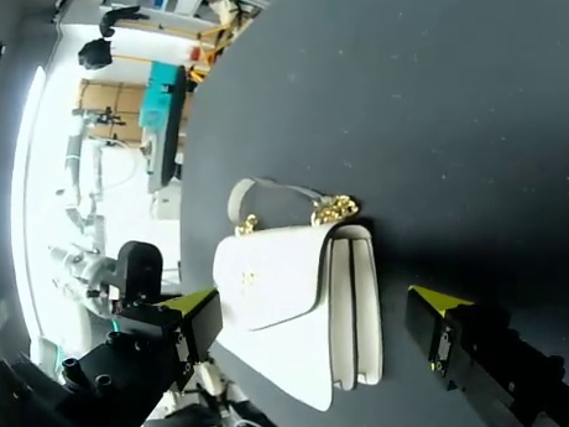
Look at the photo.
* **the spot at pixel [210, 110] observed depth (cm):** 54
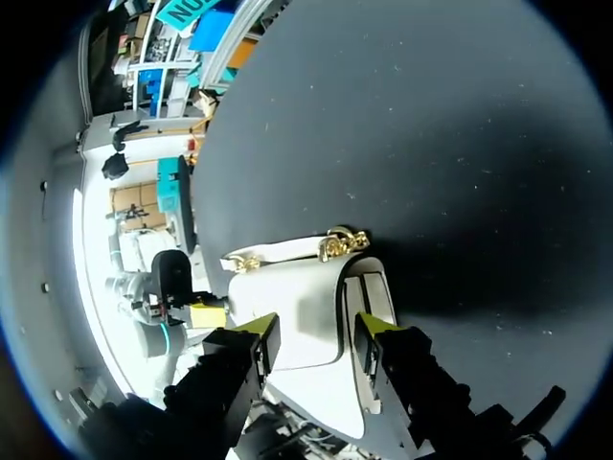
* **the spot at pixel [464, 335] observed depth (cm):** 9
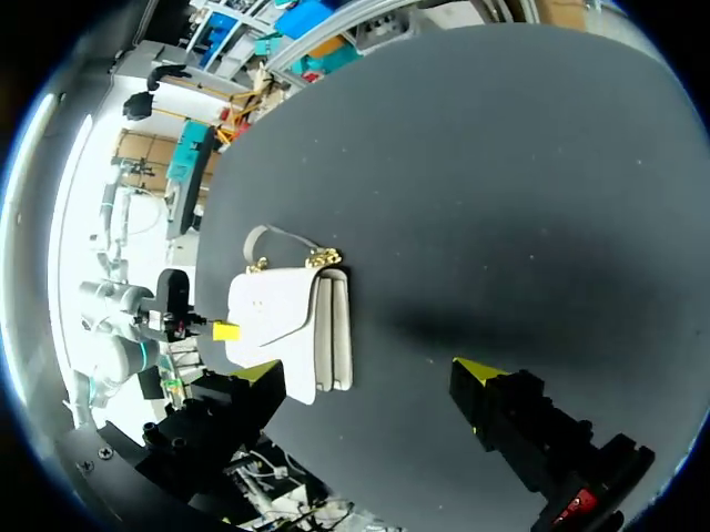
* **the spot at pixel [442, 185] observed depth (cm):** 19
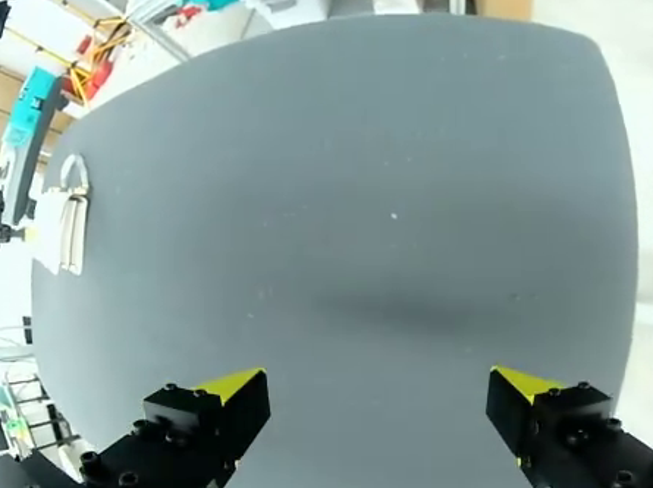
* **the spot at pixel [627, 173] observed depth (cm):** 17
